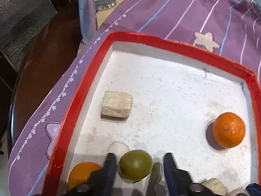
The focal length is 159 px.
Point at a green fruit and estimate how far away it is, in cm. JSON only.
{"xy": [136, 165], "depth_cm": 11.9}
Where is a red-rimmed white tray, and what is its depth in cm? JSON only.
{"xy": [79, 102], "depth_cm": 13.8}
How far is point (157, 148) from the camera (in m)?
0.146
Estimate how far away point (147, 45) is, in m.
0.182
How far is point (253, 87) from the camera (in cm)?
17.0
